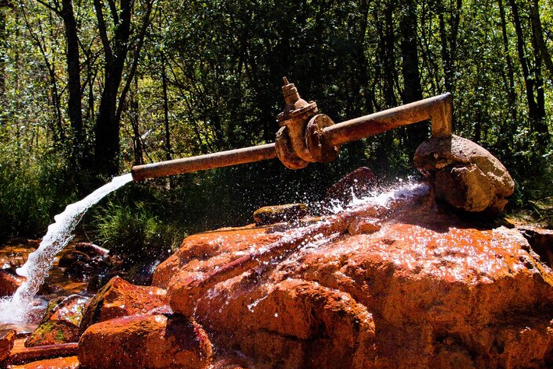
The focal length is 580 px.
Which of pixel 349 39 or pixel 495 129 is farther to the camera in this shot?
pixel 495 129

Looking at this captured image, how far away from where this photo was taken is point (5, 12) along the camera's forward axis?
11.6m

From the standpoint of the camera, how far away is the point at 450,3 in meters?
11.1

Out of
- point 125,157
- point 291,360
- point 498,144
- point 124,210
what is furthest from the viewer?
point 125,157

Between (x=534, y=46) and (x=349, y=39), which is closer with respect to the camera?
(x=349, y=39)

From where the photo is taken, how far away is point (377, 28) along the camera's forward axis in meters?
9.87

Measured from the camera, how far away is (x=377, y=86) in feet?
37.3

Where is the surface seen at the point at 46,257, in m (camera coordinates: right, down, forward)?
(-2.42, 0.77, 5.92)

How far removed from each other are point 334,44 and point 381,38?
2049 mm

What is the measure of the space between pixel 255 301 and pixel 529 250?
1593 millimetres

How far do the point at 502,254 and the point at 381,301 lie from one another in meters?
0.70

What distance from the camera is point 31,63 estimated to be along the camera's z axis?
42.8 ft

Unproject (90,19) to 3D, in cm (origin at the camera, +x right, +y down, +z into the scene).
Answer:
(-416, -368, 1284)

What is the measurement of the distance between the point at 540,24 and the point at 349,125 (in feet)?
27.4

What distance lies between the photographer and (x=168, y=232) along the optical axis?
7534mm

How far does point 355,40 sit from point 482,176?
5.36m

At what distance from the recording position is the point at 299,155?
3758mm

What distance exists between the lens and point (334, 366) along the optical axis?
3264 mm

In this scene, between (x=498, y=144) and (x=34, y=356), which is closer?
(x=34, y=356)

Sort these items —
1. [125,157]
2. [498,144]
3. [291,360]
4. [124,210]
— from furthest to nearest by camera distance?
[125,157] → [498,144] → [124,210] → [291,360]

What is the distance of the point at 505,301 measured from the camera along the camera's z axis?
313 cm

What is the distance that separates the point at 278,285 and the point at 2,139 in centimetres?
892

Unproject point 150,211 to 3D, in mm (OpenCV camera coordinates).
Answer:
(-1840, 401, 8368)
